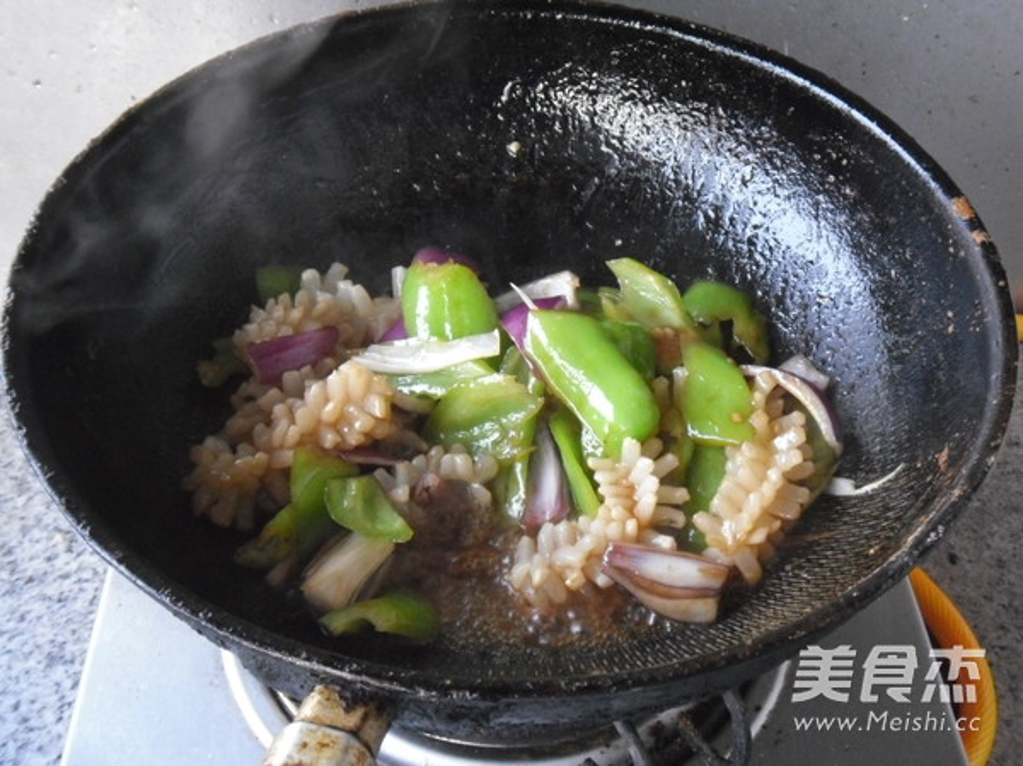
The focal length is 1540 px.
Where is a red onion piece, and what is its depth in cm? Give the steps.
Location: (667, 568)
Edge pixels: (604, 555), (725, 580)
Size in pixels = sqrt((725 - 604)^2 + (580 - 555)^2) = 124 px
Actual size ≈ 3.6 cm
Distance from the camera = focal length * actual size / size in pixels = 1540 * 3.6 / 124 = 44.7 cm
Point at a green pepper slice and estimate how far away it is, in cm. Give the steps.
Location: (592, 377)
Edge pixels: (534, 311), (645, 439)
Size in pixels = sqrt((645 - 534)^2 + (439 - 311)^2) = 169 px
Actual size ≈ 5.3 cm
Distance from the camera = focal length * actual size / size in pixels = 1540 * 5.3 / 169 = 48.3 cm
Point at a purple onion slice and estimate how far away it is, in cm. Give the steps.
Location: (546, 485)
Edge pixels: (537, 531), (546, 425)
Size in pixels = sqrt((546 - 537)^2 + (531 - 425)^2) = 106 px
Actual size ≈ 3.3 cm
Distance from the camera = focal length * actual size / size in pixels = 1540 * 3.3 / 106 = 47.9 cm
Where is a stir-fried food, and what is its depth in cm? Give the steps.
Location: (507, 439)
Edge pixels: (200, 444), (839, 444)
Size in pixels = 839 - 200 = 639 px
Actual size ≈ 19.9 cm
Distance from the camera = focal length * actual size / size in pixels = 1540 * 19.9 / 639 = 48.0 cm
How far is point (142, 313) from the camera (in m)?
0.485
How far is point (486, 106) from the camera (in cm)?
54.0
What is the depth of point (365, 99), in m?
0.528
